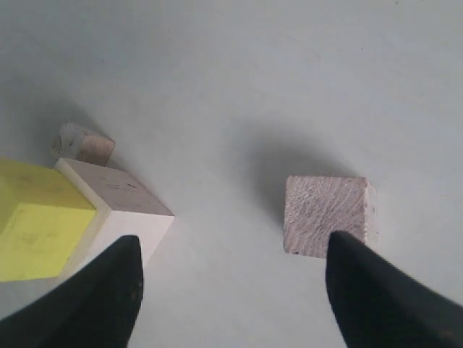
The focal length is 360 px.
1. Straight-line distance, gripper fingertips to the wood cube at pixel column 323, row 206?
approx. 114 mm
2. How far to go forward till I'm level with the yellow cube at pixel column 45, row 215?
approx. 107 mm
3. which way to nudge the arm for the yellow cube at pixel column 45, row 215, left or right
left
